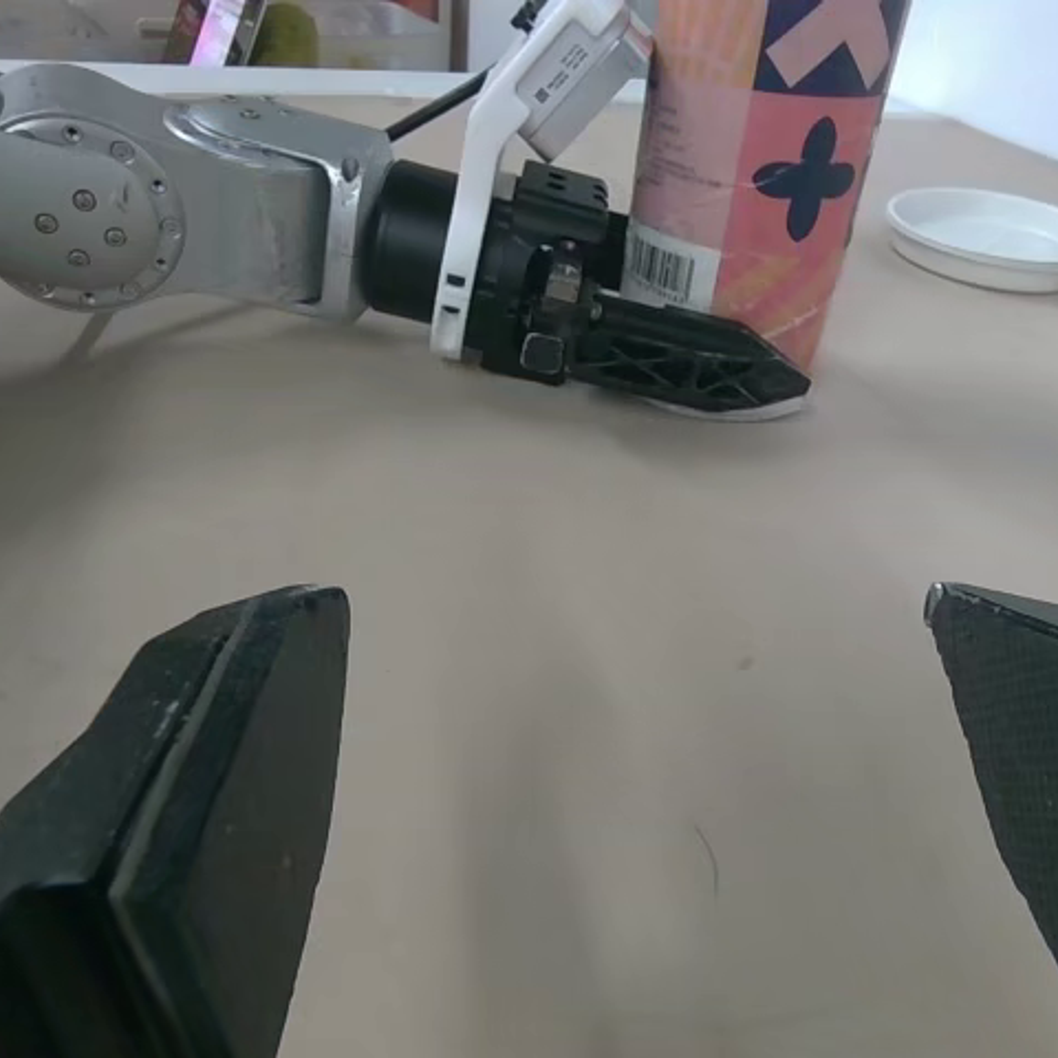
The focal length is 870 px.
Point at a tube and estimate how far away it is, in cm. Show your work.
Location: (765, 155)
Endpoints: (642, 134), (860, 188)
Apparent size = sqrt((860 - 642)^2 + (188 - 134)^2) = 225 px
Physical size ≈ 6.2 cm
Distance = focal length * physical size / apparent size = 870 * 6.2 / 225 = 24.0 cm
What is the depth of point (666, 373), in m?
0.260
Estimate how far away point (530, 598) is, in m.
0.199
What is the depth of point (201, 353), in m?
0.273
